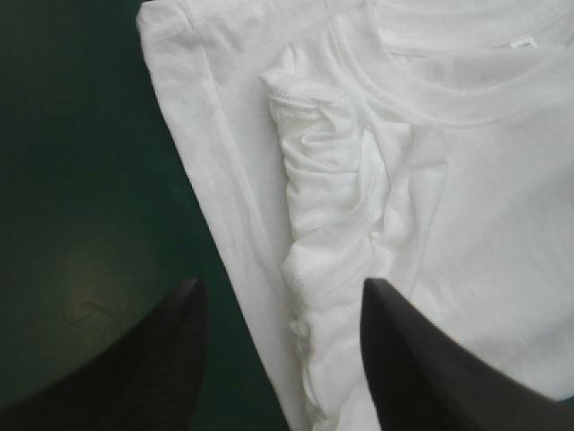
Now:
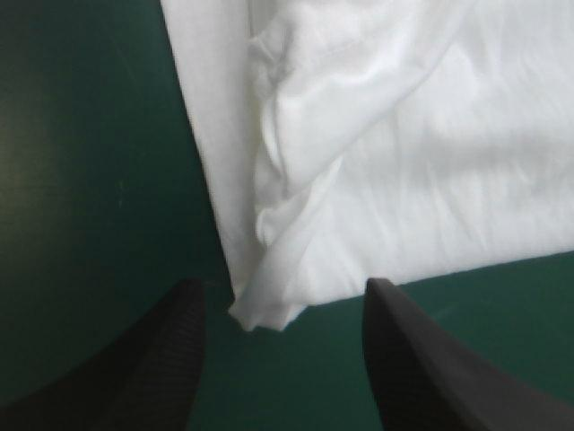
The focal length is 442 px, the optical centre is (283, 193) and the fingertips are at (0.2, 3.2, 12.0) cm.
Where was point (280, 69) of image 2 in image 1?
[307, 344]
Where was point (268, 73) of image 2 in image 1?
[302, 345]
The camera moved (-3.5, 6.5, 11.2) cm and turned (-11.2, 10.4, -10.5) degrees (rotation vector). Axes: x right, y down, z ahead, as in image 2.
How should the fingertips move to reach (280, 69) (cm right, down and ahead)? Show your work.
Match in image 1: (307, 344)
Lens distortion: small
Corrected for the turn = (307, 344) rotated by (11.2, -10.4, 10.5) degrees = (208, 248)
Shift in y = 248 - 69 = 179 px
Pixels from centre = 248 - 193 = 55 px
Depth = (focal length * move down - pixels from centre * move ahead) / shift = (442 * 6.5 - 55 * 11.2) / 179 = (2873 - 616) / 179 = 2257 / 179 = 12.6 cm
Right of the camera = (x - centre x) * depth / focal length = (280 - 283) * 12.6 / 442 = -0.1 cm
Down from the camera = (y - centre y) * depth / focal length = (69 - 193) * 12.6 / 442 = -3.5 cm
From the fingertips = (right, down, depth) - fingertips = (-0.1, -3.5, 12.6) - (0.2, 3.2, 12.0) = (-0.3, -6.7, 0.6) cm
Between the fingers? no
